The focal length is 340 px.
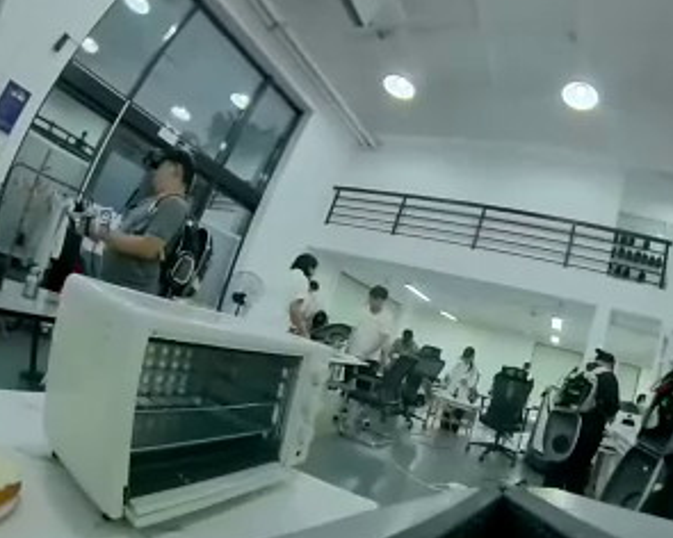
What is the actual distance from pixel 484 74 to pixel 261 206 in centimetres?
374.7

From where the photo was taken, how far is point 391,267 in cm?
547.5

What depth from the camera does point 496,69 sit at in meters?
4.218

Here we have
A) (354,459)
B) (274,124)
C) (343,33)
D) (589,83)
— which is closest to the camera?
(354,459)

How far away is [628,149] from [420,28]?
3.563 m

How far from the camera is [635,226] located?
3.681 metres

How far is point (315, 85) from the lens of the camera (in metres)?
5.690

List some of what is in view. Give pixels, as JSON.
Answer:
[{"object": "wire rack", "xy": [206, 420]}]

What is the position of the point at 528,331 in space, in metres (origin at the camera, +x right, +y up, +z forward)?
(2.753, -0.895, 4.477)

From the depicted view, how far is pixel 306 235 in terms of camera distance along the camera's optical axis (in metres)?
6.173

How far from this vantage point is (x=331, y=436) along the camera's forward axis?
3184mm

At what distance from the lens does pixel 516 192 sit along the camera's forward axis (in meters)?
4.823

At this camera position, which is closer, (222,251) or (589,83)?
(589,83)

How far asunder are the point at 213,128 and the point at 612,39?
5187 mm

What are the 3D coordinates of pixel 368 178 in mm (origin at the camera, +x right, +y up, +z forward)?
(506, 1595, 6283)

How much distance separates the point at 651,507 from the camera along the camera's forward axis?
69.2cm

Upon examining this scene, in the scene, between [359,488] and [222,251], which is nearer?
[359,488]

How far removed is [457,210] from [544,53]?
2.572 metres
